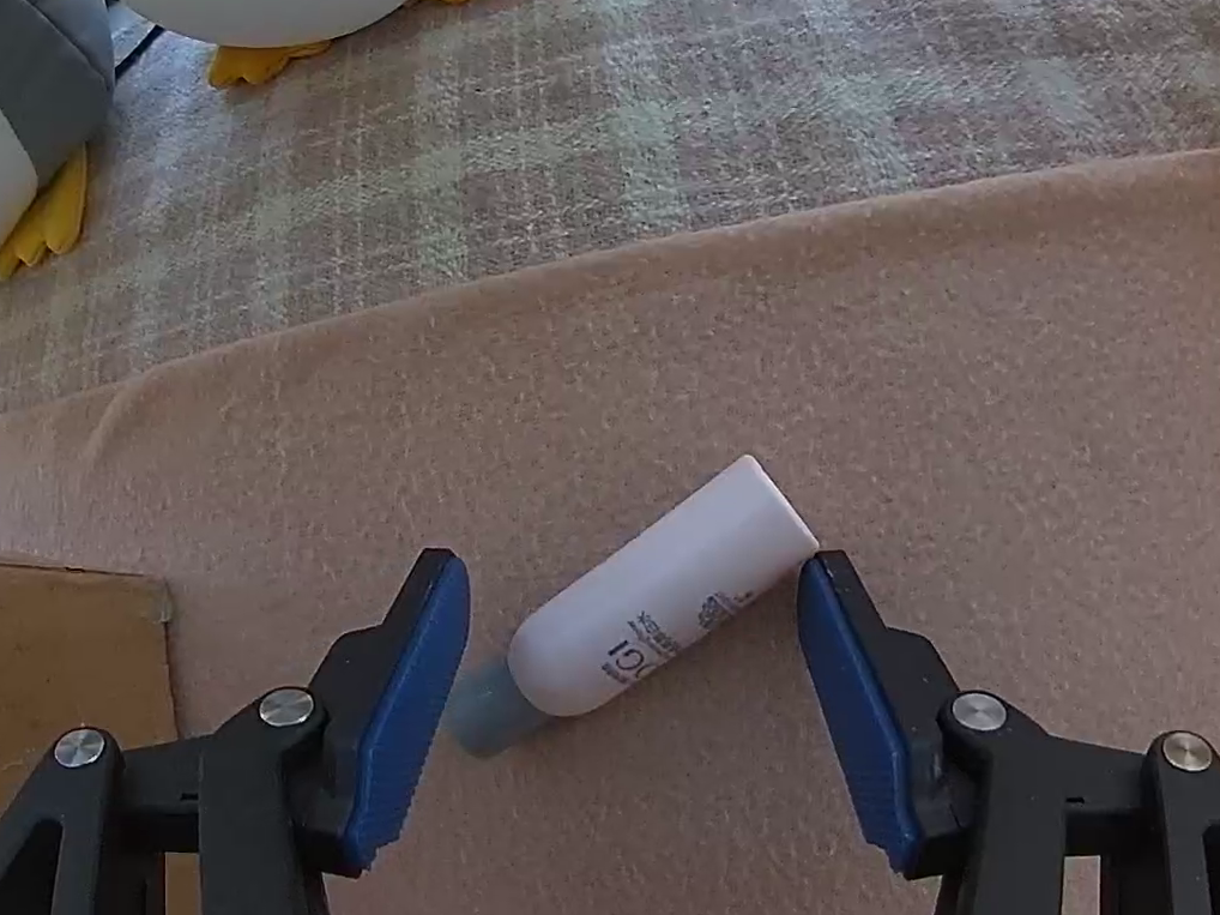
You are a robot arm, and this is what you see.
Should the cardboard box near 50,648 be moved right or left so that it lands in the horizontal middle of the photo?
right

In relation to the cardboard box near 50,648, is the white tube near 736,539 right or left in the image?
right

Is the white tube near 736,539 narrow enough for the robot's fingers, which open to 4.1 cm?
Yes

